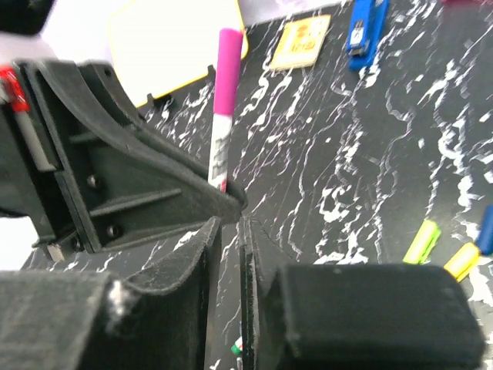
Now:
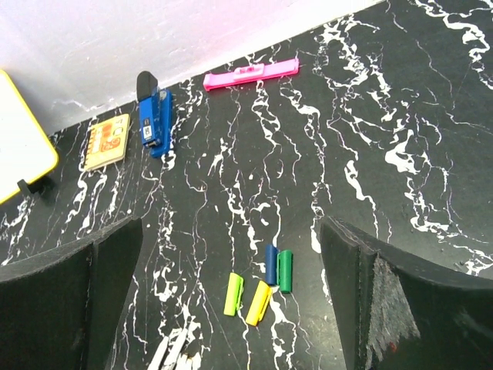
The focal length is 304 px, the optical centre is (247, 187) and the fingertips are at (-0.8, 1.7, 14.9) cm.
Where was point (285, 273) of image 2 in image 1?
out of view
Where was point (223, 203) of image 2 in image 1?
[432, 140]
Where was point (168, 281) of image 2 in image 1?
[338, 204]
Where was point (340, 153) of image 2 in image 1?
out of view
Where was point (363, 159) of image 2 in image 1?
out of view
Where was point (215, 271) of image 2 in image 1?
[400, 212]
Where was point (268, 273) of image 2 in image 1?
[483, 238]
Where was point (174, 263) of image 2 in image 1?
[350, 187]
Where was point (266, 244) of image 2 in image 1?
[486, 205]
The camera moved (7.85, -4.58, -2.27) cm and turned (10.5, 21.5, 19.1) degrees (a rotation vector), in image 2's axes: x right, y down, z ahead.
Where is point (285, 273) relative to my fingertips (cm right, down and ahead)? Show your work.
Match in image 1: out of view, so can't triangulate
Estimated depth ≈ 30.1 cm
Right of the camera = (x − centre x) × depth ÷ focal length = (285 − 247) × 30.1 ÷ 304 = 3.8 cm
Down from the camera = (y − centre y) × depth ÷ focal length = (273 − 187) × 30.1 ÷ 304 = 8.5 cm
From the fingertips = (right, down, depth) − fingertips = (3.8, 8.5, 30.1) − (-0.8, 1.7, 14.9) = (4.6, 6.8, 15.2) cm
Between the fingers? no
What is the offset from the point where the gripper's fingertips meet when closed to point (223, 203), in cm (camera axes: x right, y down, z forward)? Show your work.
Match in image 1: (432, 140)
Lens distortion: small
Without the rotation = (432, 140) rotated by (-10.5, -21.5, -19.1) degrees = (286, 166)
Disparity in x = 286 − 223 = 63 px
Pixels from centre = 286 − 247 = 39 px
Depth = (focal length × move right − pixels from centre × move ahead) ÷ disparity = (304 × 7.85 − 39 × (-2.27)) ÷ 63 = (2386.4 − (-88.53)) ÷ 63 = 2474.93 ÷ 63 = 39.3 cm
Right of the camera = (x − centre x) × depth ÷ focal length = (223 − 247) × 39.3 ÷ 304 = -3.1 cm
Down from the camera = (y − centre y) × depth ÷ focal length = (203 − 187) × 39.3 ÷ 304 = 2.1 cm
From the fingertips = (right, down, depth) − fingertips = (-3.1, 2.1, 39.3) − (-0.8, 1.7, 14.9) = (-2.3, 0.4, 24.4) cm
Between the fingers? no
